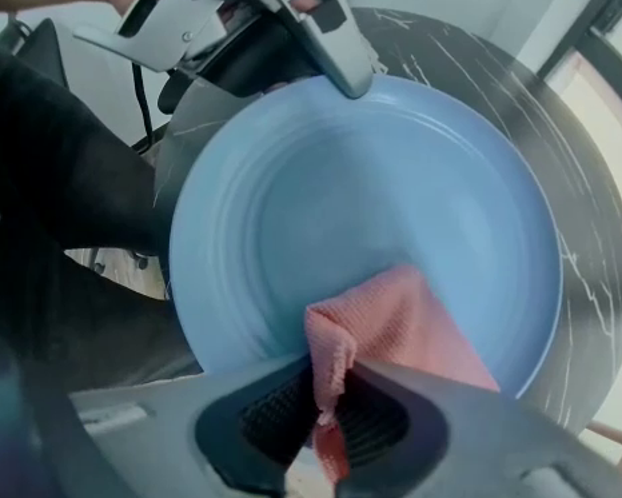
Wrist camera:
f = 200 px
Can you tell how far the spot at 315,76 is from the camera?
Roughly 4.8 inches
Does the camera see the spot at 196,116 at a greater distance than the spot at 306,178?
Yep
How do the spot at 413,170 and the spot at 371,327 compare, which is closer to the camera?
The spot at 371,327
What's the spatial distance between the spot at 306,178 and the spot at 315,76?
Roughly 3.1 inches
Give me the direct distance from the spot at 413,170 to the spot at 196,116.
Roughly 8.1 inches
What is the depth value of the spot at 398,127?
Roughly 5.2 inches
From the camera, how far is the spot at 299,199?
Roughly 5.1 inches
